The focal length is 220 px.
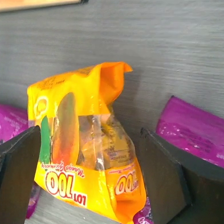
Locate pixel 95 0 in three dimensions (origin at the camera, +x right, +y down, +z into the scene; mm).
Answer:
(-24, -161, 316)

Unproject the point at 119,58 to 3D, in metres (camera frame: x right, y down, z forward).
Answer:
(0.010, -0.072, 0.304)

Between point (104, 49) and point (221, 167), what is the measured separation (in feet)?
0.831

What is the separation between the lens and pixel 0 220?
0.280 ft

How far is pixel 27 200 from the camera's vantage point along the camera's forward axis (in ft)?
0.394

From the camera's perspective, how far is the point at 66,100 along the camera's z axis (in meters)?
0.223

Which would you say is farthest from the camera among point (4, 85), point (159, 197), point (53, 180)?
point (4, 85)

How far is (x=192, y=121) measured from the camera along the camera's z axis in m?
0.234

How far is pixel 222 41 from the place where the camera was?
26.6 centimetres

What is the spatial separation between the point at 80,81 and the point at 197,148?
5.19 inches

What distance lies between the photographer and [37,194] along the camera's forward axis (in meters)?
0.326

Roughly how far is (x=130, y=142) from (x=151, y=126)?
2.51 inches

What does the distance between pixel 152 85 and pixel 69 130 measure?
0.418 ft

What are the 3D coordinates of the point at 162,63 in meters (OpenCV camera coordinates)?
(0.063, -0.061, 0.287)

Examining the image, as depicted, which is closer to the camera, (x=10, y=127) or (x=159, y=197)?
(x=159, y=197)

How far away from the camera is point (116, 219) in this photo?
0.211 meters

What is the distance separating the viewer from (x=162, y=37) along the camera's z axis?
0.287 m

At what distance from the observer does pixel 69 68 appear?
1.074 feet

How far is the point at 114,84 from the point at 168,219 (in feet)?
0.505

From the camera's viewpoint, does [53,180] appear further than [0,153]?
Yes

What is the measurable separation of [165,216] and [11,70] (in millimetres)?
345

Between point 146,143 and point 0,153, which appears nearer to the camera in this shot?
point 0,153

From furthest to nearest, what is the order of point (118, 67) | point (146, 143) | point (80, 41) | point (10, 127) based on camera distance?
point (80, 41) → point (10, 127) → point (118, 67) → point (146, 143)
